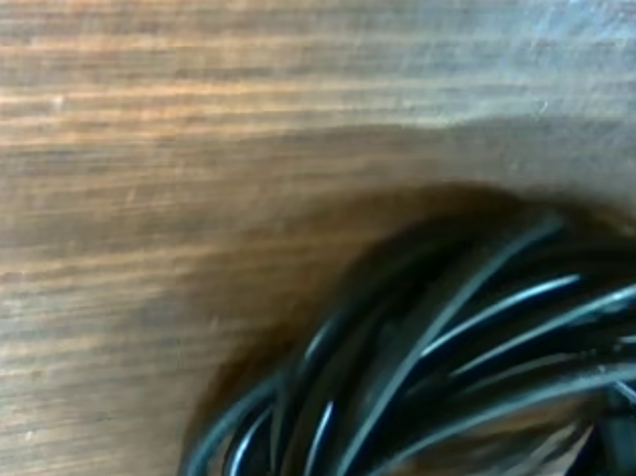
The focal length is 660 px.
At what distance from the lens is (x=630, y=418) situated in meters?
0.103

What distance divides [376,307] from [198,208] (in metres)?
0.027

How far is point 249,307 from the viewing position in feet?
0.288

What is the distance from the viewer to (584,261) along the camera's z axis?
0.302 ft

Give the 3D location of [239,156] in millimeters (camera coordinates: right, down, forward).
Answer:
(-9, -9, 75)

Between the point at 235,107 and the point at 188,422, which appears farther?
the point at 188,422

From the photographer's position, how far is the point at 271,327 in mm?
91

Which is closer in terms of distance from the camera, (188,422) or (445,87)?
(445,87)

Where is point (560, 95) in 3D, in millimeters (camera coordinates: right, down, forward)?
(30, -17, 83)

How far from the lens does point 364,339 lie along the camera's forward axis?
0.087m

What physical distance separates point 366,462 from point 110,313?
3.9cm

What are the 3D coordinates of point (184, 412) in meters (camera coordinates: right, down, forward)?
(-0.020, 0.026, 0.097)

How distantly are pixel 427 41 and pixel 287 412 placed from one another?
0.051 meters

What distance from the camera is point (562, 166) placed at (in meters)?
0.089

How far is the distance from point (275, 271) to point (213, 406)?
0.026 meters

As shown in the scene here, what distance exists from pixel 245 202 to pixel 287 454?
34 mm

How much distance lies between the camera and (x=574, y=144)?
8.8 centimetres

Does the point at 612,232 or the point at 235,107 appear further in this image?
the point at 612,232

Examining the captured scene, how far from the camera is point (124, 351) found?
87 millimetres

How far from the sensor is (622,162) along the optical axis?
0.092 metres
